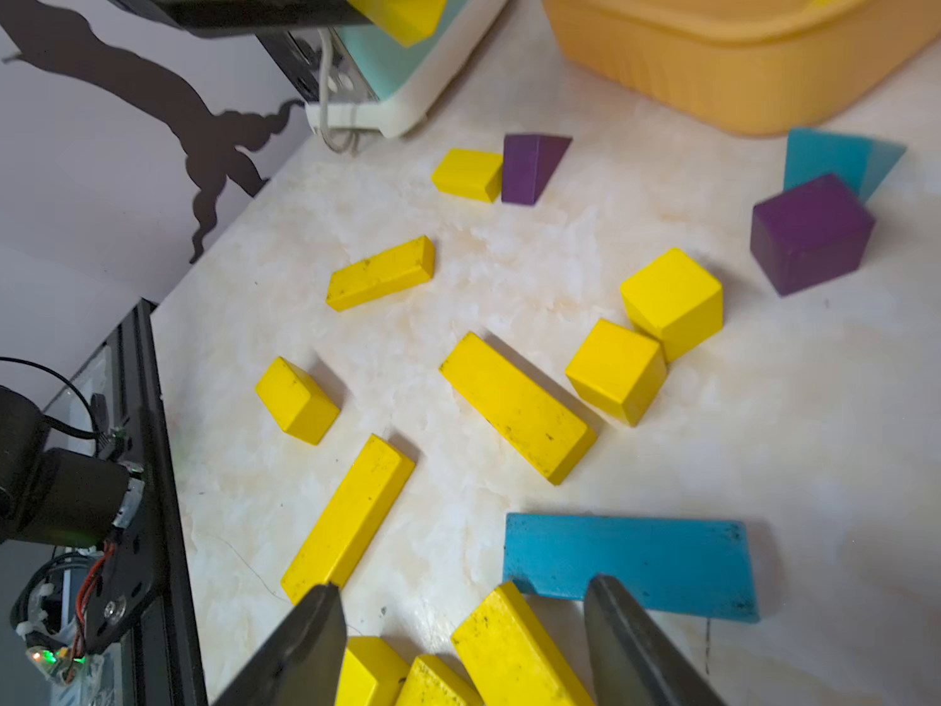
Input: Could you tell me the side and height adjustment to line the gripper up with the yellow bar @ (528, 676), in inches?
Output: right: 0.9, down: 2.9
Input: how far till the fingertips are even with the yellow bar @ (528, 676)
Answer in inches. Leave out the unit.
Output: 1.1
